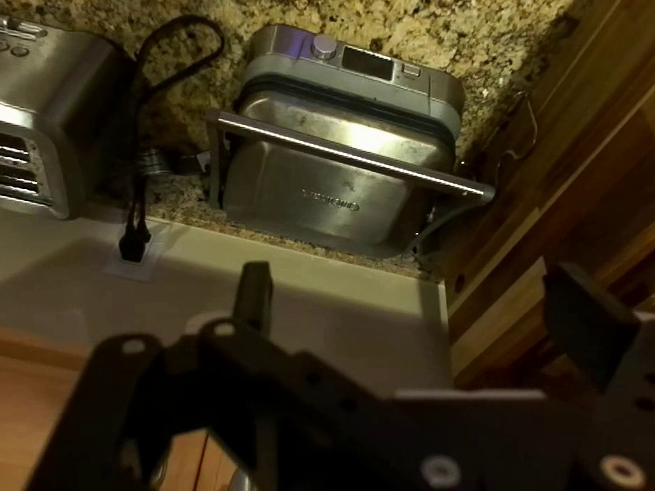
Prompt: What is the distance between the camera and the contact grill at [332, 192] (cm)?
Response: 67.0

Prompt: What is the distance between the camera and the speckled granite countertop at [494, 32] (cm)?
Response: 64.4

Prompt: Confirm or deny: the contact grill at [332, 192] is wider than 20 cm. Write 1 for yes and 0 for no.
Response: 1

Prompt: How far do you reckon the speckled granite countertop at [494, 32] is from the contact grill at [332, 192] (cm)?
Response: 28.6

